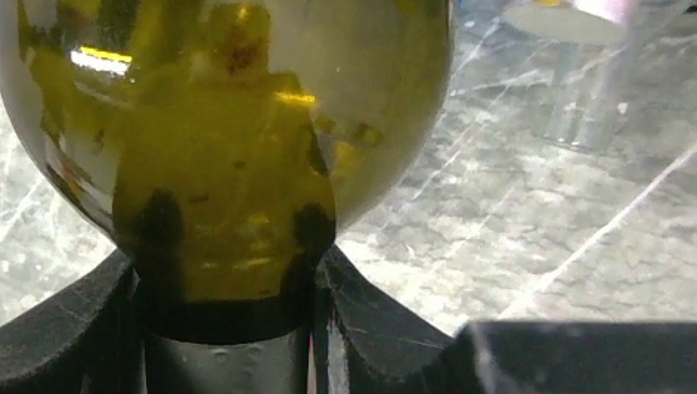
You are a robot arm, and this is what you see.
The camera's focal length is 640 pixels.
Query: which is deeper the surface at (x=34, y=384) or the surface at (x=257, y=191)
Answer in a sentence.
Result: The surface at (x=257, y=191) is deeper.
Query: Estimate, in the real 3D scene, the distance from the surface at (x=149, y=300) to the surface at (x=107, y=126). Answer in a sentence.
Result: I'd say 0.039 m.
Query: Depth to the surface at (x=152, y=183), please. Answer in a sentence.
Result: Its depth is about 0.079 m.
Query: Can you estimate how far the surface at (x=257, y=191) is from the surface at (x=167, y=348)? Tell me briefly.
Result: Close to 0.038 m.
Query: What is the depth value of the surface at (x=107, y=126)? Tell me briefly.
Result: Maybe 0.075 m.
